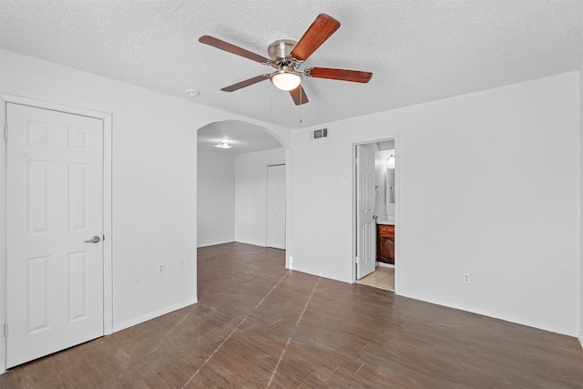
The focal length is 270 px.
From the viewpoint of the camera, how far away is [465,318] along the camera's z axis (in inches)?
115

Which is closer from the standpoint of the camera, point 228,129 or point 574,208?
point 574,208

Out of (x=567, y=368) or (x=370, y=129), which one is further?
(x=370, y=129)

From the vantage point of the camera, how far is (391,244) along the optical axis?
4754 mm

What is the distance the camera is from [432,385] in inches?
75.5

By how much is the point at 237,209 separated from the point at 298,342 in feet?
18.3

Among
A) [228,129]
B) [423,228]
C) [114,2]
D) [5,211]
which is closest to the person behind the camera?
[114,2]

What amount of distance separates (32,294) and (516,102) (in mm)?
4928

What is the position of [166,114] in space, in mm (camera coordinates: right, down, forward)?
(-1449, -927, 3084)

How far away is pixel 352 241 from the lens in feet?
13.4

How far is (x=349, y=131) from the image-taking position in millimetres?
4086

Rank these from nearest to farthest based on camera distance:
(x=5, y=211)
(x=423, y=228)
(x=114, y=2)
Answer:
(x=114, y=2) → (x=5, y=211) → (x=423, y=228)

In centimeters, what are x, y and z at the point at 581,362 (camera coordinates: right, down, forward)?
(236, 136, 217)

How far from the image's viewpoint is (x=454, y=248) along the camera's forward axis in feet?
10.5

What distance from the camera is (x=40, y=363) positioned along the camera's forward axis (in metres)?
2.16

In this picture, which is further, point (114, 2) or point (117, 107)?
point (117, 107)

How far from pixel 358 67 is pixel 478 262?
254cm

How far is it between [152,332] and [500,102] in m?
4.38

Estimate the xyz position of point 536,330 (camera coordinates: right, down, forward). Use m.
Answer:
(2.45, 1.36, 2.66)

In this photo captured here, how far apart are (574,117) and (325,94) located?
242 cm

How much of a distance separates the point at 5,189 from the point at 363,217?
13.4ft

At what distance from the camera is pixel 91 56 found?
2215 millimetres

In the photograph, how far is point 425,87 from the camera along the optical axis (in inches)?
114
